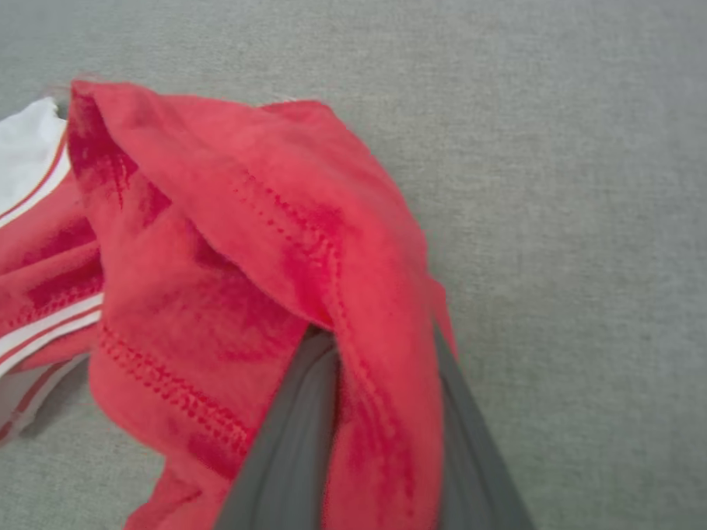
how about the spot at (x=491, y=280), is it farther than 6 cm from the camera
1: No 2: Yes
2: Yes
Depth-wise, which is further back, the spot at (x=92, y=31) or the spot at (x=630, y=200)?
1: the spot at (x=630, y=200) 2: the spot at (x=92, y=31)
2: the spot at (x=92, y=31)
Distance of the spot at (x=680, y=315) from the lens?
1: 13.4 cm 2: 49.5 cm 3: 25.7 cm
1: 13.4 cm
